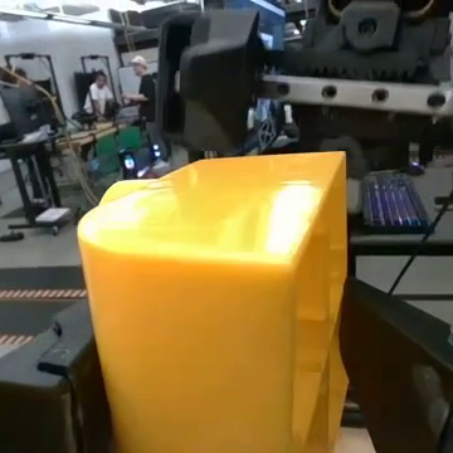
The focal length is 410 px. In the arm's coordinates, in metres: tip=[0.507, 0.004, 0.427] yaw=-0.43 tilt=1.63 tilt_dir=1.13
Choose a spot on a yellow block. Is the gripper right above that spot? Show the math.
Yellow block: pixel (214, 240)
Going straight down, the gripper lands at: (239, 301)
Error right in the image: about -0.003 m
Error up in the image: about -0.043 m, ignoring height (the point only appears above the landing spot because of the viewpoint)
Image right, in the arm's axes = (cos(yaw), sin(yaw)) = (cos(-0.43), sin(-0.43)) = (0.909, -0.417)
Image up, in the arm's axes = (-sin(yaw), cos(yaw)) = (0.417, 0.909)
Move = error right * image right + error up * image up = -0.003 * (0.909, -0.417) + (-0.043) * (0.417, 0.909) = (-0.021, -0.038) m
Target = tip + move = (0.507, 0.004) + (-0.021, -0.038) = (0.486, -0.034) m
Length of the move = sqrt((-0.021)^2 + (-0.038)^2) = 0.043 m
Lined up (within 0.02 m)? 0.043 >= 0.02, so no
